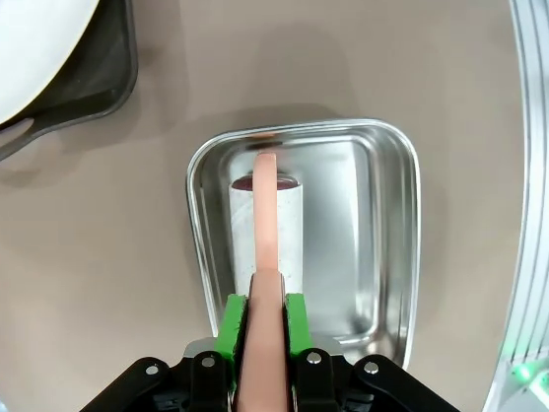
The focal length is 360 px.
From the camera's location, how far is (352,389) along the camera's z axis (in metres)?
0.096

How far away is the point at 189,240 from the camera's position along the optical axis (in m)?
0.258

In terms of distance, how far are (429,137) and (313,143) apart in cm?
8.3

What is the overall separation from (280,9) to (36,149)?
0.215 m

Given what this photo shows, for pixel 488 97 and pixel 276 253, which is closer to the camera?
pixel 276 253

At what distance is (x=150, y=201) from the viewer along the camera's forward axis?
0.824 feet

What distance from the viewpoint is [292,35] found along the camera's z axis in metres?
0.220

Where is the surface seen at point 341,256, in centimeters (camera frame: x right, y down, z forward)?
(4.9, 3.7, 25.6)

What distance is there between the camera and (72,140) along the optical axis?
241 millimetres

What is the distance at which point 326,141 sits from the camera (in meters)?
0.232

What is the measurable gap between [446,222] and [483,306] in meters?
0.091

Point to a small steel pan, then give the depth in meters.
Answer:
(389, 235), 0.235 meters

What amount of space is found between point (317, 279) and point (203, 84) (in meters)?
0.162

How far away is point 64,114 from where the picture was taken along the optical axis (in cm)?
21.4

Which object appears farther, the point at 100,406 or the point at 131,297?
the point at 131,297

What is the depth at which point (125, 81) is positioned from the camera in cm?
21.0

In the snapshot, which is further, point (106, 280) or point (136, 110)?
point (106, 280)

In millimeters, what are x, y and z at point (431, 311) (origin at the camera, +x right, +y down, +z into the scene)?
(130, 86, 267)
